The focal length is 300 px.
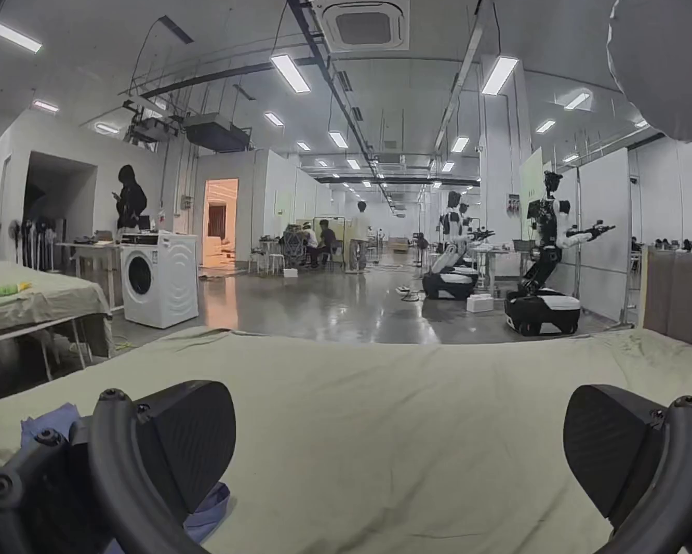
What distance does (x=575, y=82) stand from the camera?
15.374 ft

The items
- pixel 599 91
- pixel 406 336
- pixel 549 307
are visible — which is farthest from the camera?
pixel 599 91

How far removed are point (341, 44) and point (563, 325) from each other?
4.078 m

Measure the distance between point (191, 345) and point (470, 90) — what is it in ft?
25.277

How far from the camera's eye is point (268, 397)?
671mm

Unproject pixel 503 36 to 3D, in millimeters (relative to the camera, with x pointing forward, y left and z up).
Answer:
(3973, -2982, 4863)

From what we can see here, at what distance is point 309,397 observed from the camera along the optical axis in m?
0.681

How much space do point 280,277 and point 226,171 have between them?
343.3cm

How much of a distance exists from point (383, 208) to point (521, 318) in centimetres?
610.5

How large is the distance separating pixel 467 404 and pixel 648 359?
0.667 meters

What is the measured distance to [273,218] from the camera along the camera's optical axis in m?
7.510

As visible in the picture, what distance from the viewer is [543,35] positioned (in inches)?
138.17

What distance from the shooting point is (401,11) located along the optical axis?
2.227 m

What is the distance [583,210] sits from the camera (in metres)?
2.622

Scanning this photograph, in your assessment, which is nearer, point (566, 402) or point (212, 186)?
point (566, 402)

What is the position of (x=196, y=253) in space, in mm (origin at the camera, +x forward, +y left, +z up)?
(2860, 1569, 201)

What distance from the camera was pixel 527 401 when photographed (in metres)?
0.560

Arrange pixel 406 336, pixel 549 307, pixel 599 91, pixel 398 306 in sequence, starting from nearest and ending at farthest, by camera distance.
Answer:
pixel 549 307
pixel 406 336
pixel 398 306
pixel 599 91

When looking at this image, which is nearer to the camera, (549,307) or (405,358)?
(405,358)

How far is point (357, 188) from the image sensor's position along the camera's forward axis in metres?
8.021

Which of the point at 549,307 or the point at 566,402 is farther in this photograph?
the point at 549,307

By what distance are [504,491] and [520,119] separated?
282.24 inches

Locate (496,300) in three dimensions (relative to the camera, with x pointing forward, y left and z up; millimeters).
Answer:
(3508, -1951, -348)
